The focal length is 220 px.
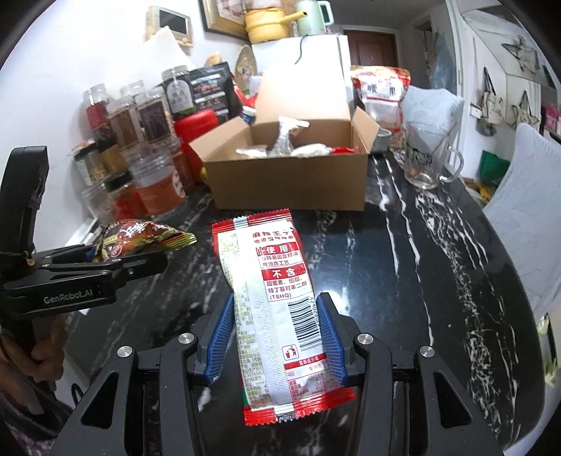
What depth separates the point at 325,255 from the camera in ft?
0.791

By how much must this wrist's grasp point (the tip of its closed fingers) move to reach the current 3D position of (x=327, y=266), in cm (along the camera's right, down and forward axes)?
(5.5, -0.7, 10.0)

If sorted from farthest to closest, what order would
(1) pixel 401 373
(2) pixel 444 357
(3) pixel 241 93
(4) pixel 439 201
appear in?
(3) pixel 241 93, (4) pixel 439 201, (2) pixel 444 357, (1) pixel 401 373

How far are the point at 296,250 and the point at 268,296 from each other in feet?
0.120

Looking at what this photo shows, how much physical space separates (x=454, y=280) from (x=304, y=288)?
192mm

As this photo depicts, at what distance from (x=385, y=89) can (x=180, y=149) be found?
1.735ft

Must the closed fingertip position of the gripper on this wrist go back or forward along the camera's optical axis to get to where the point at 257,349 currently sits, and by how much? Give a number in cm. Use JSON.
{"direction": "back", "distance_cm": 2.7}

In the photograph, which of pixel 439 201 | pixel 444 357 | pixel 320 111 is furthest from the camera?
pixel 320 111

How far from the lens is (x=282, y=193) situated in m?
0.300

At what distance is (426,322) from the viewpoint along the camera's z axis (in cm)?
15.5

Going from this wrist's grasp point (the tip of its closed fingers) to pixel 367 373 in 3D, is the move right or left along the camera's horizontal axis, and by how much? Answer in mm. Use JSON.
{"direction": "right", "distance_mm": 30}

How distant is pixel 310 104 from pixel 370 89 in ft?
0.615

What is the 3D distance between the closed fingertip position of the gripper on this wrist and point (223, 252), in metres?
0.046

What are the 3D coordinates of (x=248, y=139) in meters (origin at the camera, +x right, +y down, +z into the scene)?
(-0.064, -0.229, 0.454)

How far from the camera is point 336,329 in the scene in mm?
85

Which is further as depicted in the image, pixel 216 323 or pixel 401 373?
pixel 216 323

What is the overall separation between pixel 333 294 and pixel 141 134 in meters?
0.430

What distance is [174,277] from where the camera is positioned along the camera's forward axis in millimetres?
246

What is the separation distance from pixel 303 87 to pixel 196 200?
39.0 centimetres

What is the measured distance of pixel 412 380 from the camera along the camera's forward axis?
5.8 centimetres

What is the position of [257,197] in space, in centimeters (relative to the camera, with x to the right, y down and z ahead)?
(-2.8, -6.2, 31.4)

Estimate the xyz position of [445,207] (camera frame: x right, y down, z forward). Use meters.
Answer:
(0.279, -0.052, 0.274)

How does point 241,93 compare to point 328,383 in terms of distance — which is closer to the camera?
point 328,383

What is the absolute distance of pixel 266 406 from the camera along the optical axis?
0.283ft

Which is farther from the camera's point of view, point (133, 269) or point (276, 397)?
point (133, 269)

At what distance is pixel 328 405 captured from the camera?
0.279ft

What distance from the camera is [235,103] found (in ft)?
1.528
